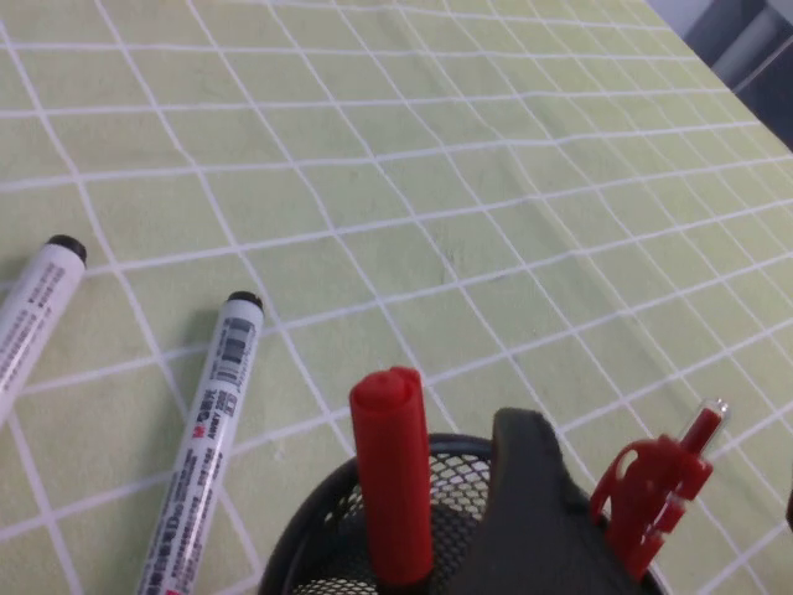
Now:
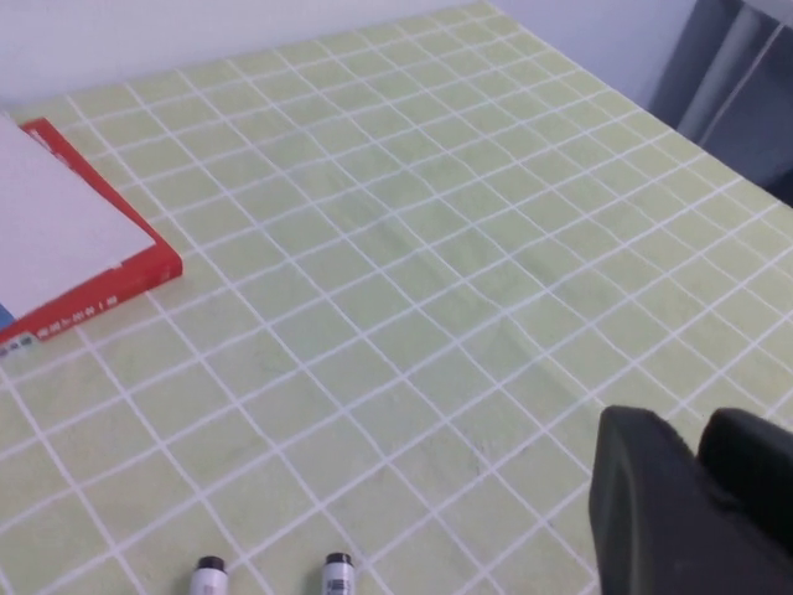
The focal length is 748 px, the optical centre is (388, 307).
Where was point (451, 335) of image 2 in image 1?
[440, 140]
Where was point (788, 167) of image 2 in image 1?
hidden
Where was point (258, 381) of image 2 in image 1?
[191, 96]
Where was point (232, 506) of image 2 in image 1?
[119, 209]
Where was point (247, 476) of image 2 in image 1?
[148, 185]
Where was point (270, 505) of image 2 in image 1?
[171, 225]
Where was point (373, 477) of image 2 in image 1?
[313, 243]
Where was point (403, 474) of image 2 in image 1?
[351, 252]
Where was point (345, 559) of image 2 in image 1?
[256, 302]
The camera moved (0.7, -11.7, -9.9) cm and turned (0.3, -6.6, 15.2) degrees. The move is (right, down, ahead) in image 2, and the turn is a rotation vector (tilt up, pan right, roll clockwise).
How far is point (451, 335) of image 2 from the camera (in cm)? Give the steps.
Same point in image 1: (440, 140)
Lens distortion: small
Without the rotation = (440, 140) rotated by (-0.3, 6.6, -15.2) degrees = (481, 123)
Shift in y = 123 − 335 = -212 px
Pixels from centre = 123 − 307 = -184 px
Depth = (focal length × move down − pixels from centre × move ahead) / shift = (748 × (-11.7) − (-184) × (-9.9)) / (-212) = (-8751.6 − 1821.6) / (-212) = -10573.2 / (-212) = 49.9 cm
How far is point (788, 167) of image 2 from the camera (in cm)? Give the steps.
Same point in image 1: hidden, so can't triangulate
Estimated depth ≈ 126.1 cm
